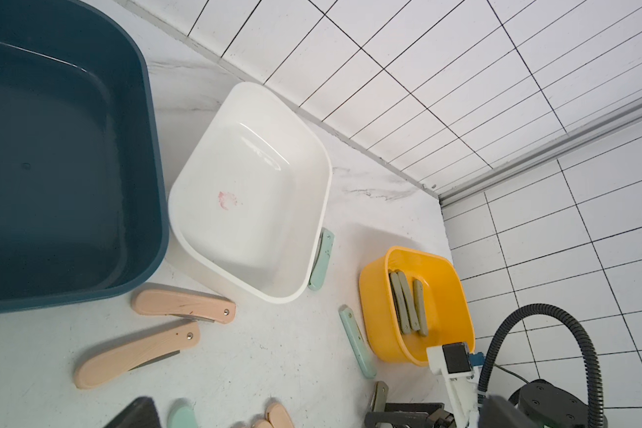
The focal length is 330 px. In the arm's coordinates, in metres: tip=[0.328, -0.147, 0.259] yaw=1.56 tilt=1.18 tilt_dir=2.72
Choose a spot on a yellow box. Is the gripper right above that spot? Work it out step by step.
Yellow box: pixel (398, 348)
Going straight down, the gripper lands at: (83, 427)
Error right in the picture ≈ 0.327 m
Error up in the picture ≈ 0.089 m
Picture right, in the arm's axes = (cos(yaw), sin(yaw)) = (cos(1.56), sin(1.56)) = (0.011, 1.000)
Picture up, in the arm's axes = (-sin(yaw), cos(yaw)) = (-1.000, 0.011)
Move = error right × picture right + error up × picture up = 0.327 × (0.011, 1.000) + 0.089 × (-1.000, 0.011) = (-0.085, 0.328) m
New position = tip + move = (0.328, -0.147) + (-0.085, 0.328) = (0.243, 0.181) m
Length of the move = √((-0.085)² + 0.328²) = 0.339 m
Lined up (within 0.02 m)? 0.339 ≥ 0.02, so no
